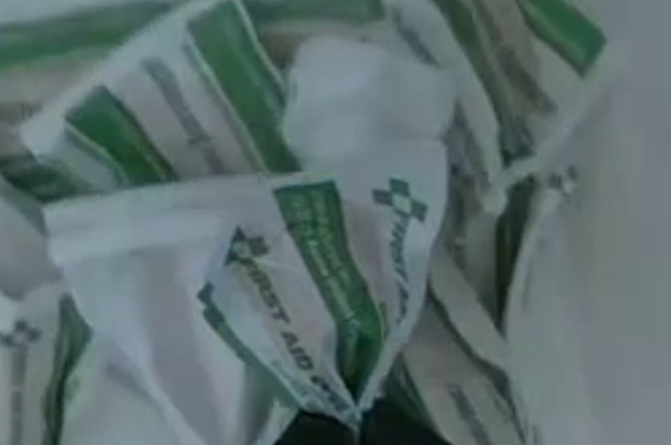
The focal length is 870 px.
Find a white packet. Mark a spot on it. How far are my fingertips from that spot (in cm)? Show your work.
Where the fingertips would meet: at (345, 429), depth ≈ 11.0 cm
White packet: at (165, 119), depth ≈ 11.6 cm
Forward = object depth − fingertip depth = 11.6 − 11.0 = 0.6 cm
Right of the fingertips ≈ -2.3 cm
Down from the fingertips ≈ -4.0 cm
Total distance = √(forward² + right² + down²) = √(0.6² + (-2.3)² + (-4.0)²) = 4.7 cm
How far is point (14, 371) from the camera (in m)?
0.128
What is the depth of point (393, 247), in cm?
10.7
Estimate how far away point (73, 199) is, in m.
0.117
